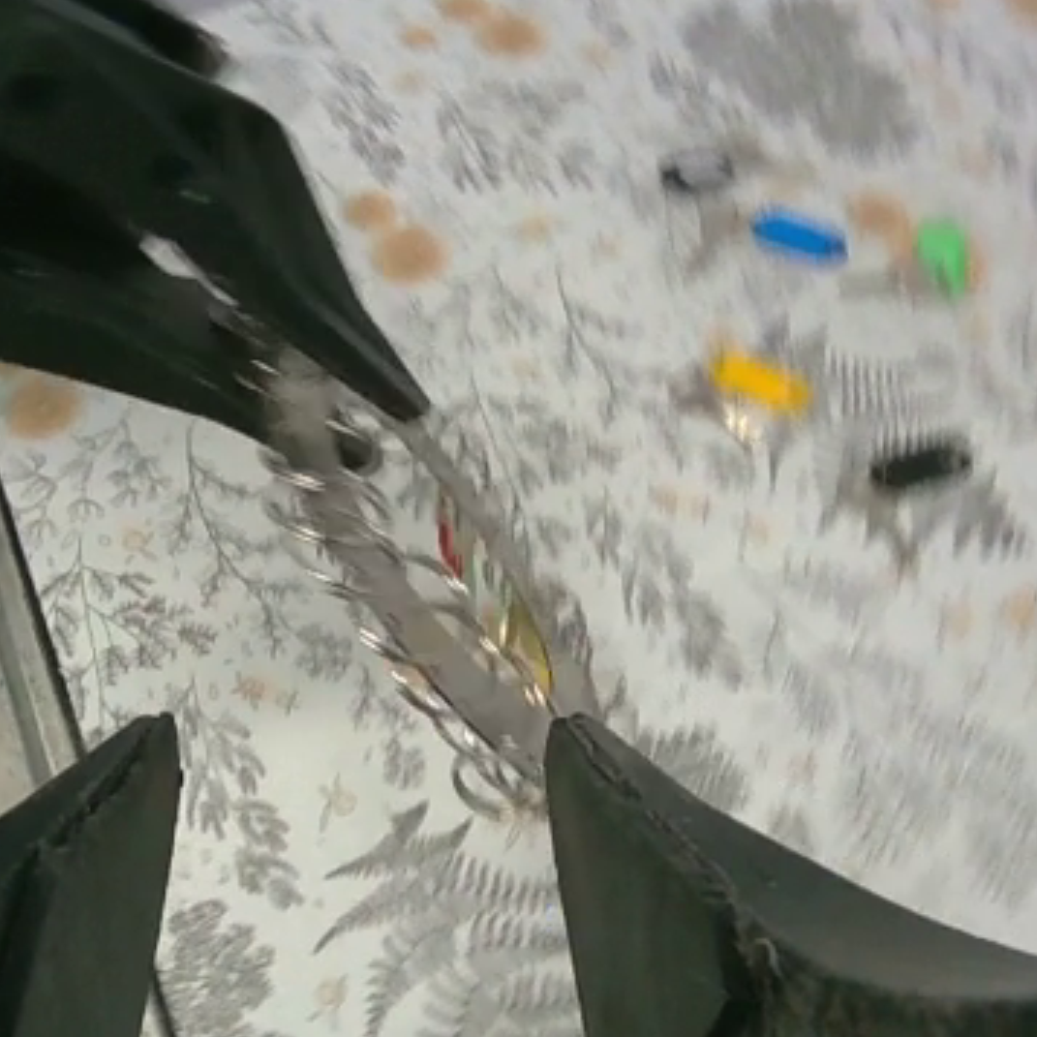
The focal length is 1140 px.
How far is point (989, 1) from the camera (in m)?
0.648
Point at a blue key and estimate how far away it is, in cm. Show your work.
Location: (782, 230)
Opposite edges: (749, 223), (845, 247)
Size in the image = √((845 − 749)² + (247 − 223)²) = 99 px
True size ≈ 4.8 cm
Distance = focal length × true size / size in the image = 1140 × 4.8 / 99 = 55.3 cm
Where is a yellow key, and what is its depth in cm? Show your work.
Location: (745, 376)
Opposite edges: (713, 366), (808, 401)
Size in the image = √((808 − 713)² + (401 − 366)²) = 101 px
True size ≈ 4.7 cm
Distance = focal length × true size / size in the image = 1140 × 4.7 / 101 = 53.0 cm
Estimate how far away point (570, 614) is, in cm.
48.7
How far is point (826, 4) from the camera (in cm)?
65.7
